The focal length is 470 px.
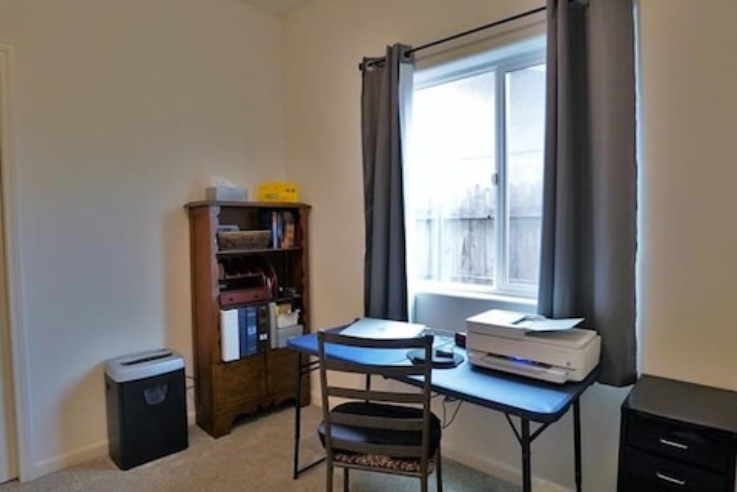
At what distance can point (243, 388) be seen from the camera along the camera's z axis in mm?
2951

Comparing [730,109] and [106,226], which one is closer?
[730,109]

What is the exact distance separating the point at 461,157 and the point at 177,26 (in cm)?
196

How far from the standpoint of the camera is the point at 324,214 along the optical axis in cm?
326

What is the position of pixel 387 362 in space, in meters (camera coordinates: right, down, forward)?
(0.07, 0.48, 1.93)

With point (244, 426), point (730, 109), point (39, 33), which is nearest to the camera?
point (730, 109)

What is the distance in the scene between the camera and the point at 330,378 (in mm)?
3265

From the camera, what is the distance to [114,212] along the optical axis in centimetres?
261

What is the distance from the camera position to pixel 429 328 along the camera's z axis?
2716mm

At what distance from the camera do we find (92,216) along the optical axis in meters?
2.52

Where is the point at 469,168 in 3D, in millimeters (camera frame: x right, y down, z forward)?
(544, -427, 2660)

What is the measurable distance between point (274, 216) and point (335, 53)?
116 cm

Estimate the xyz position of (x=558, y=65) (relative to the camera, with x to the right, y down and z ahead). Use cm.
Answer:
(80, -77, 209)

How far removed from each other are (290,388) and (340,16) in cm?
254

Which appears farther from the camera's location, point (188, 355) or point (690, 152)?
point (188, 355)

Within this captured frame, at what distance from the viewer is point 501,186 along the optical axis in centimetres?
251

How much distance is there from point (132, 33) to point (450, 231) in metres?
2.21

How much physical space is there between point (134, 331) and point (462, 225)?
2052 mm

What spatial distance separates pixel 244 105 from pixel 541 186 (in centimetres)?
208

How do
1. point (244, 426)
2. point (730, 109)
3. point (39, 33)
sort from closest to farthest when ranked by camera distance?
point (730, 109) < point (39, 33) < point (244, 426)

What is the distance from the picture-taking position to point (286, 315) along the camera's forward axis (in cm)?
320

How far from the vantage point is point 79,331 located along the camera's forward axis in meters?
2.48

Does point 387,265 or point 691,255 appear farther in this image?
point 387,265
